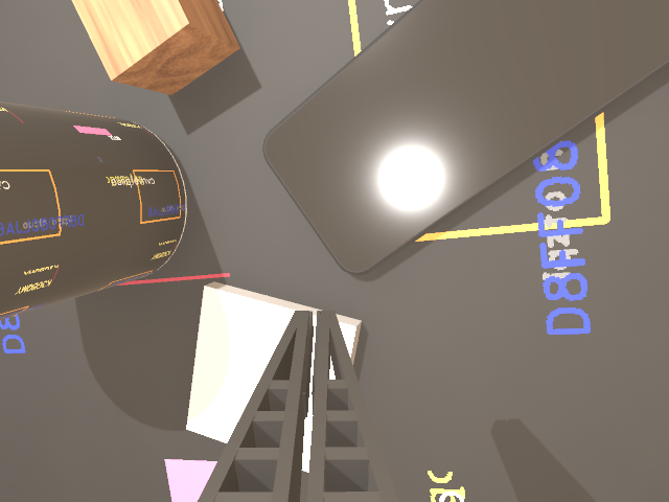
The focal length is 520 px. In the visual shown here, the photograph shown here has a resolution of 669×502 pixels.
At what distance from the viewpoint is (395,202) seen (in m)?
0.196

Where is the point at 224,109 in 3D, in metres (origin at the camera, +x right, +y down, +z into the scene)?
(-0.047, -0.060, 0.220)

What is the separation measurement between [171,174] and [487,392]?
0.517 feet

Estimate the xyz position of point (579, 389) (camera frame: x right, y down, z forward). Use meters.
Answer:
(0.092, 0.052, 0.194)

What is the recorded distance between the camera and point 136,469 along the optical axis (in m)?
0.262

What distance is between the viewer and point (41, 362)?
0.271m

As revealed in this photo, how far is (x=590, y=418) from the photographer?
0.194m

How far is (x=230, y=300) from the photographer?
222 millimetres

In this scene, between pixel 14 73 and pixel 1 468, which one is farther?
pixel 1 468

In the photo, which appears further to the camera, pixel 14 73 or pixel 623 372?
pixel 14 73

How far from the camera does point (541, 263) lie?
0.627ft

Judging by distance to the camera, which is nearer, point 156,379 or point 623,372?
point 623,372

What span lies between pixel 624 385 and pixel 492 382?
0.046m

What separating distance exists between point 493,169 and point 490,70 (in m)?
0.034

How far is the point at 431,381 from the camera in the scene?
0.210 meters

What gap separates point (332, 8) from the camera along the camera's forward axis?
0.200m

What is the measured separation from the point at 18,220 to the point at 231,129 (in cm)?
9.7
